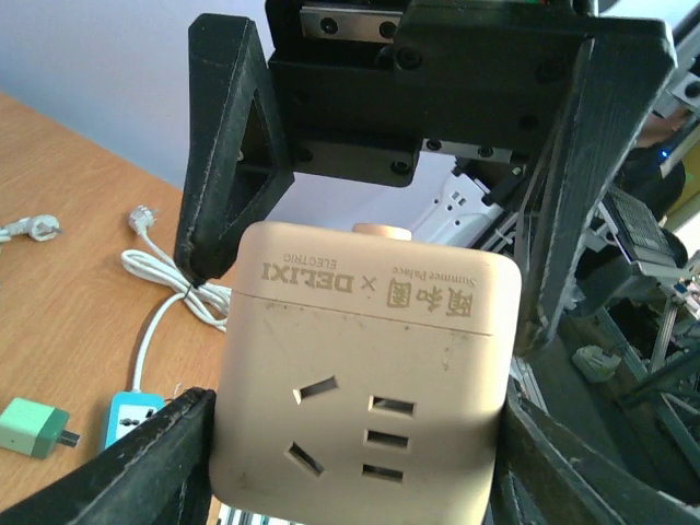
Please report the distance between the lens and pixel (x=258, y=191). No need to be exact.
about 6 inches

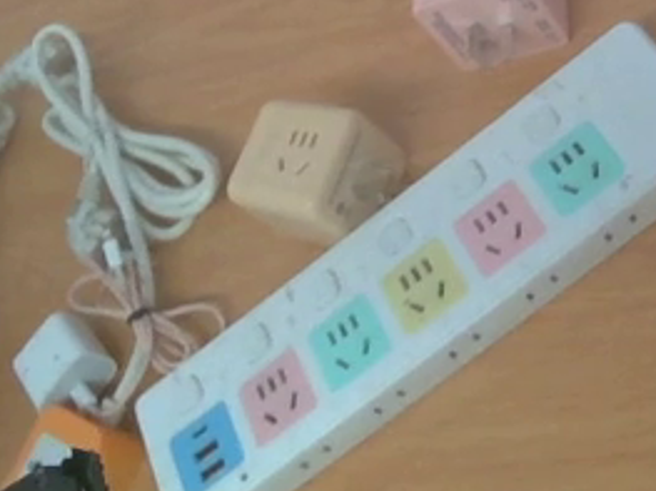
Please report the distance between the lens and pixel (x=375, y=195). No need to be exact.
about 19 inches

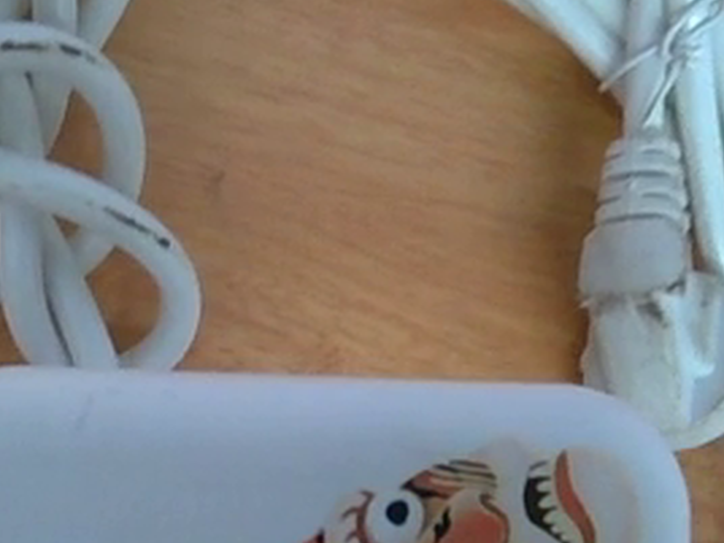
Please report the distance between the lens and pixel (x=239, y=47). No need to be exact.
about 8 inches

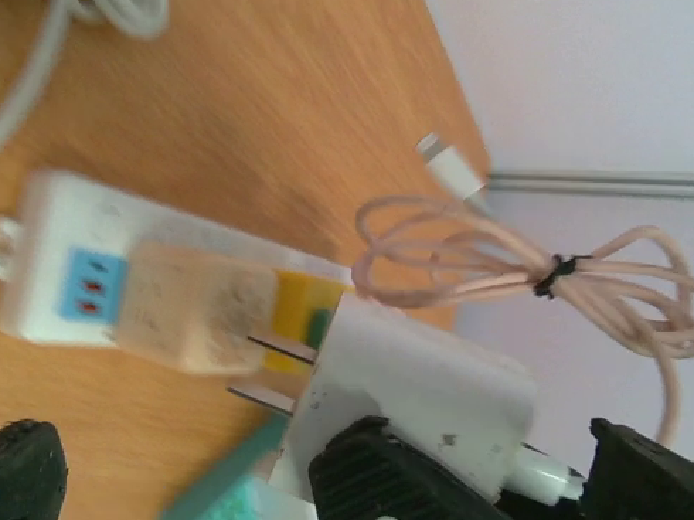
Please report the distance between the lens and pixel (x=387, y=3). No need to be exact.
about 22 inches

